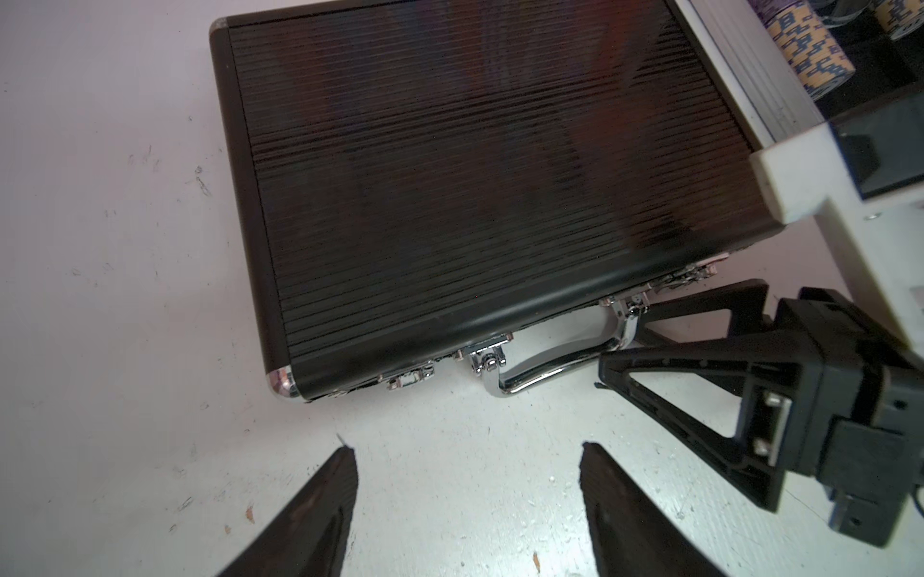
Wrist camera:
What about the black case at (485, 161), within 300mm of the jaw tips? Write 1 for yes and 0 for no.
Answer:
1
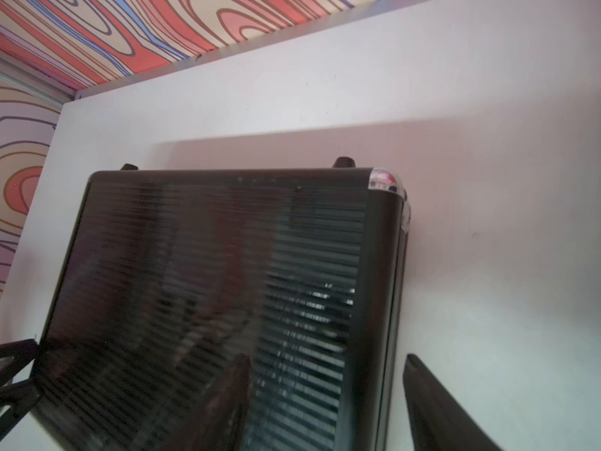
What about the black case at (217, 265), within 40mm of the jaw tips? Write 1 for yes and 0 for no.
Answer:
0
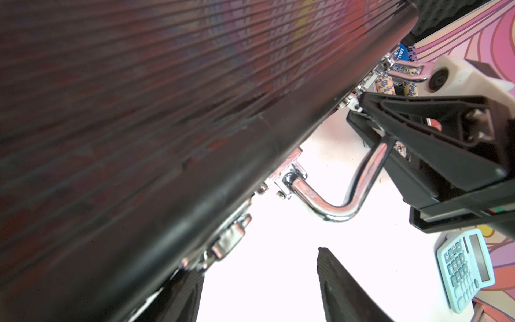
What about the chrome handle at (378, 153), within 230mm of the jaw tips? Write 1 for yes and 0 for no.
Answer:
1
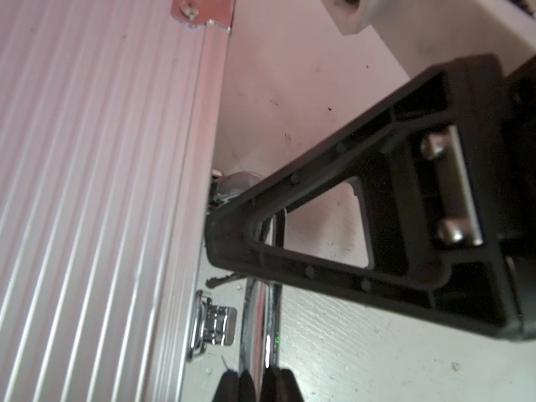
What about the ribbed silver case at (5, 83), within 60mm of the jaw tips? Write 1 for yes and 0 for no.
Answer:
0
